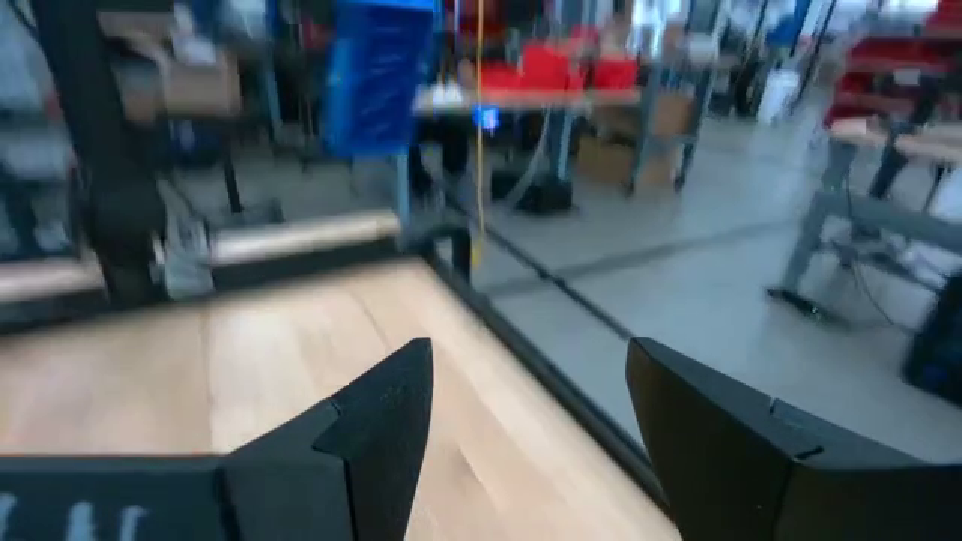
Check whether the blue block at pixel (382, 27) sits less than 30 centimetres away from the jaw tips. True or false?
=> True
